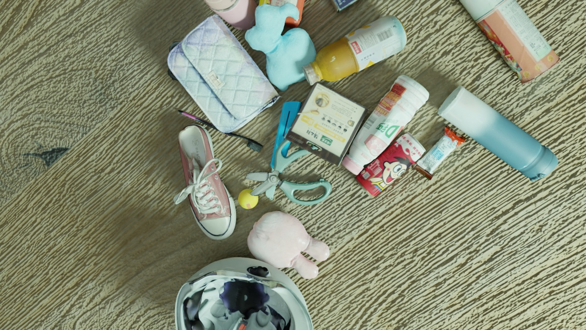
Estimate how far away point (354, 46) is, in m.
0.720
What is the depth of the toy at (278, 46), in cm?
76.5
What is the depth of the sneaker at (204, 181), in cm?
82.3
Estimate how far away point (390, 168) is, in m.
0.764
